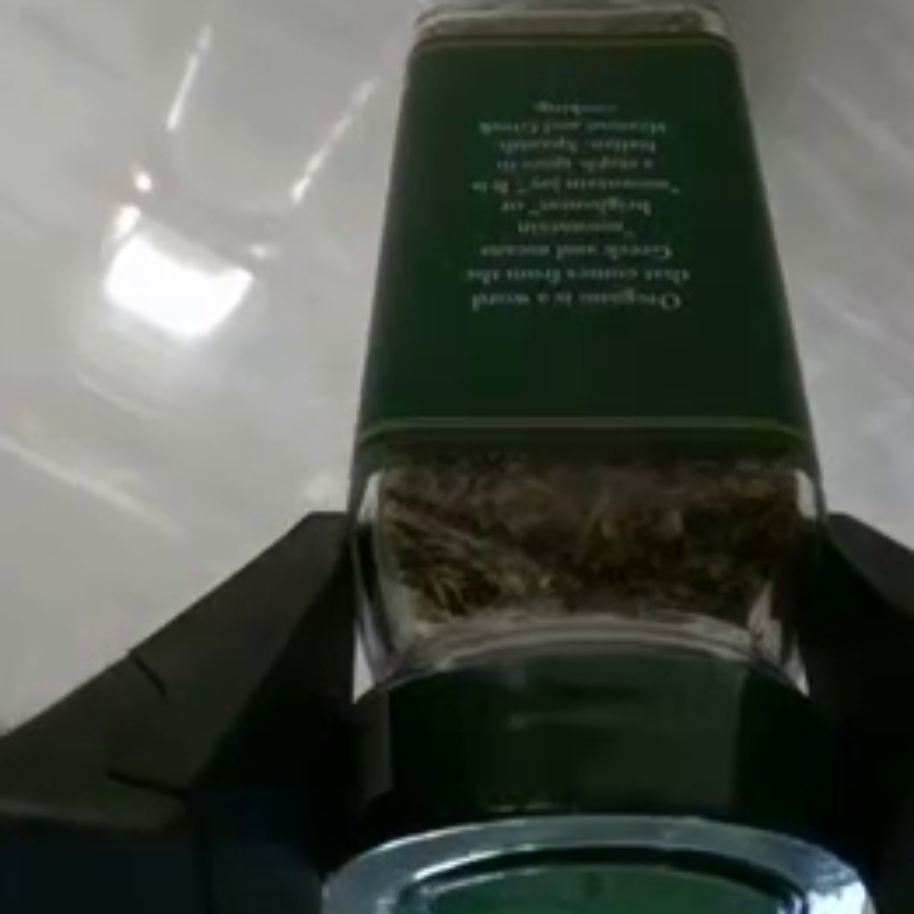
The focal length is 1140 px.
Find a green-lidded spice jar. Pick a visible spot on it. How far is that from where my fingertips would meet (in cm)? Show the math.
Where the fingertips would meet: pixel (583, 562), depth ≈ 11.0 cm
Green-lidded spice jar: pixel (579, 439), depth ≈ 9.8 cm
Forward = object depth − fingertip depth = 9.8 − 11.0 = -1.2 cm
Right of the fingertips ≈ -0.1 cm
Down from the fingertips ≈ -1.3 cm
Distance = √(forward² + right² + down²) = √((-1.2)² + (-0.1)² + (-1.3)²) = 1.8 cm
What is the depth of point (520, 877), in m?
0.081
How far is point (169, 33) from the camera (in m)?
0.178
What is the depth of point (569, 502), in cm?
9.6
